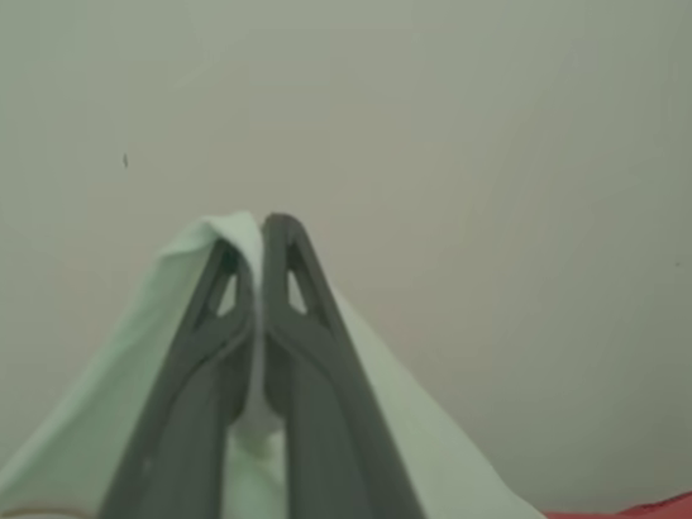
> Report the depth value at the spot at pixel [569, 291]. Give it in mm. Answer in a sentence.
The distance between the camera and the spot at pixel [569, 291] comes out to 626 millimeters.
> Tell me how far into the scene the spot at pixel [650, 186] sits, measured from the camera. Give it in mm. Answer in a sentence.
From the viewpoint of this photo, the spot at pixel [650, 186] is 640 millimeters away.
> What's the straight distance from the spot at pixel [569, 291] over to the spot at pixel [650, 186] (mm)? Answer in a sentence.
The spot at pixel [569, 291] and the spot at pixel [650, 186] sit about 132 millimeters from each other.
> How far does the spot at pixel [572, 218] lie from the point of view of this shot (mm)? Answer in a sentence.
The distance between the lens and the spot at pixel [572, 218] is 606 millimeters.
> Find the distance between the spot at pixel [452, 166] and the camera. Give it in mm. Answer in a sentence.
The scene depth at the spot at pixel [452, 166] is 532 millimeters.
